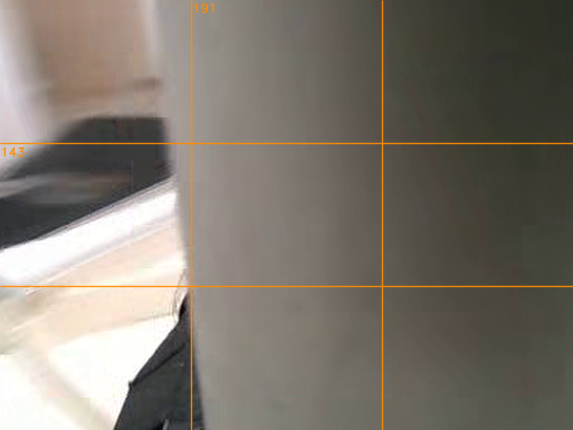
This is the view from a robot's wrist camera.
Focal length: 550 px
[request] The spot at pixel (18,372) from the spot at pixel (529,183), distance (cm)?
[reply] 31 centimetres
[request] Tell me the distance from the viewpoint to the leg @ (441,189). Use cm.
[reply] 4 centimetres
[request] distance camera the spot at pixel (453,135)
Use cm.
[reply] 4 centimetres
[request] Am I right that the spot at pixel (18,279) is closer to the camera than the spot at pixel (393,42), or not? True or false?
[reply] false
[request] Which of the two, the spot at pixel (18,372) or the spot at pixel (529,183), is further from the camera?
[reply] the spot at pixel (18,372)
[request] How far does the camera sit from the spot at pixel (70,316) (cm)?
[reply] 32 centimetres
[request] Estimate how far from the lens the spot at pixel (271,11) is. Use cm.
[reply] 4 centimetres
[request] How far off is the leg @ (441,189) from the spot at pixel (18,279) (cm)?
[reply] 35 centimetres
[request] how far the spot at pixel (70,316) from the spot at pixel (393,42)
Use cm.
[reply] 31 centimetres
